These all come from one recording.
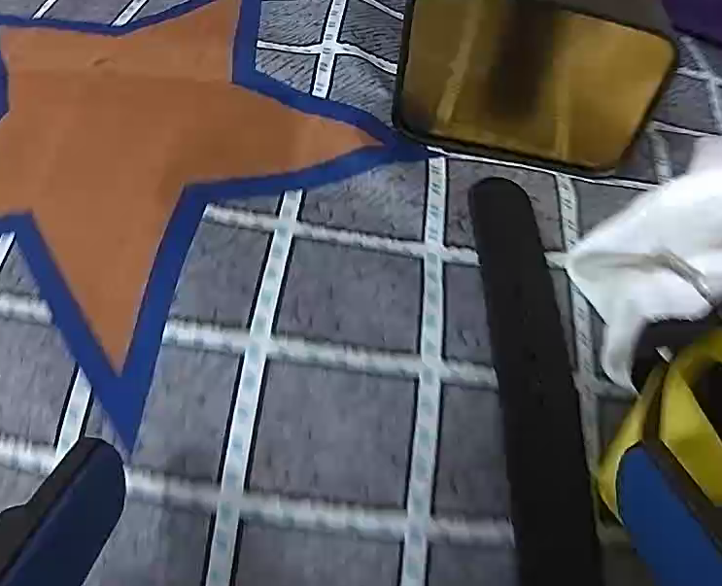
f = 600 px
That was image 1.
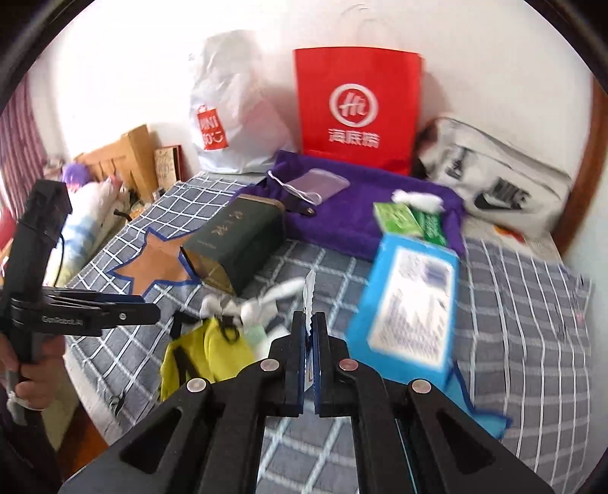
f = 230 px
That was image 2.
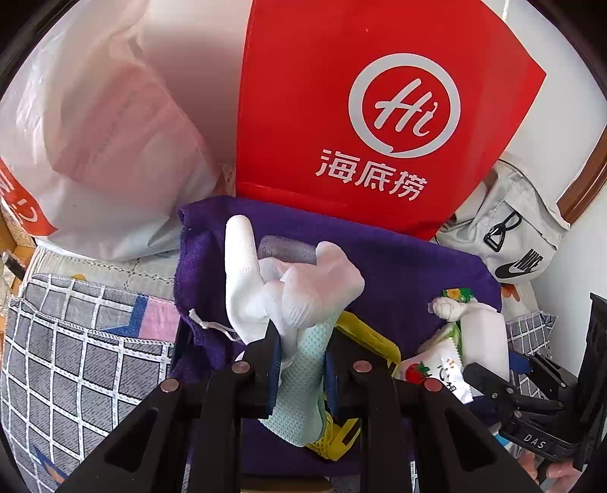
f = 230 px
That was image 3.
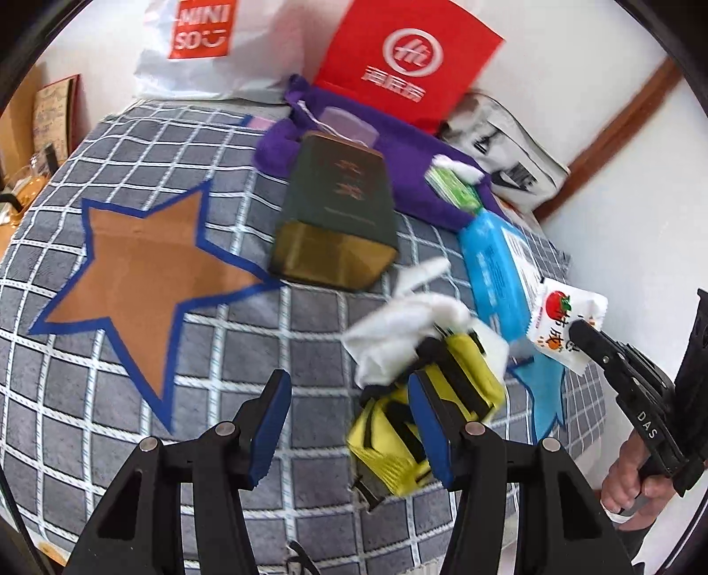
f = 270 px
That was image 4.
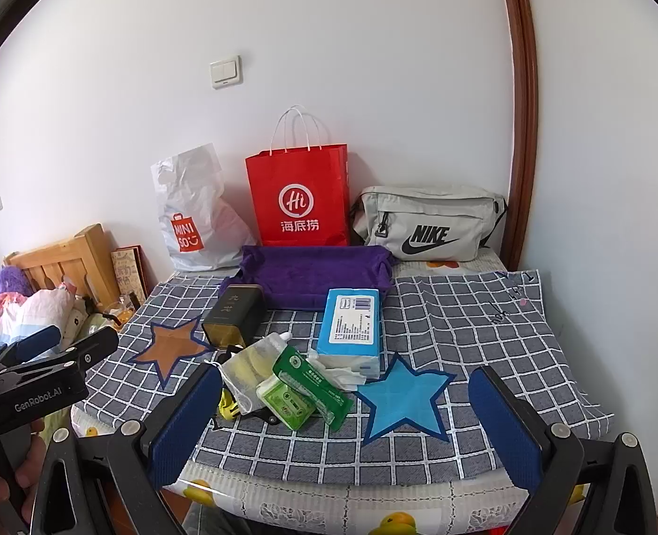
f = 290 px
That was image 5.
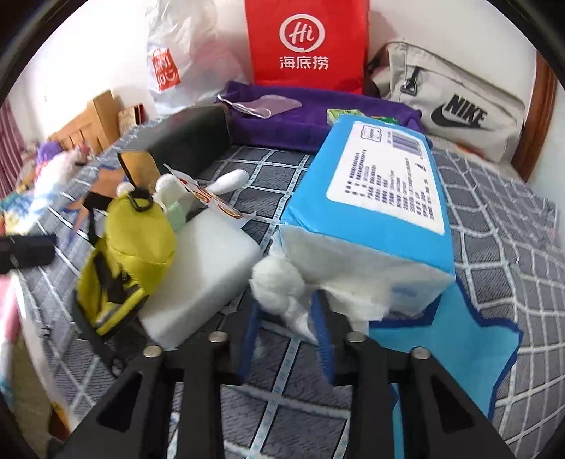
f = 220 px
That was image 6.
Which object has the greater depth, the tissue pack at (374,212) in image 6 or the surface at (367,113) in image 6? the surface at (367,113) in image 6
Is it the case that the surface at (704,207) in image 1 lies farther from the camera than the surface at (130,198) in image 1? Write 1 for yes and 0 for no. 0
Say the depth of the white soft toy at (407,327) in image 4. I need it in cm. 16.2 cm
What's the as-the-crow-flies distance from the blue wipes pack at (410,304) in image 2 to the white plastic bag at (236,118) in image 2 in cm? 41.1 cm
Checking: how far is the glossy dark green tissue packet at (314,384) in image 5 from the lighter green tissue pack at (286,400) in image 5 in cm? 4.4 cm
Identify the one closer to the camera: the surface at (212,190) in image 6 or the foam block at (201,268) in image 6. the foam block at (201,268) in image 6
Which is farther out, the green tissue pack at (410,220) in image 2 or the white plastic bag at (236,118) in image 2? the white plastic bag
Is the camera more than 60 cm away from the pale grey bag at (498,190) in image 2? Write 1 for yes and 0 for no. 0
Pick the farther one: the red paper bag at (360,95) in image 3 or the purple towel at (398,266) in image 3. the purple towel
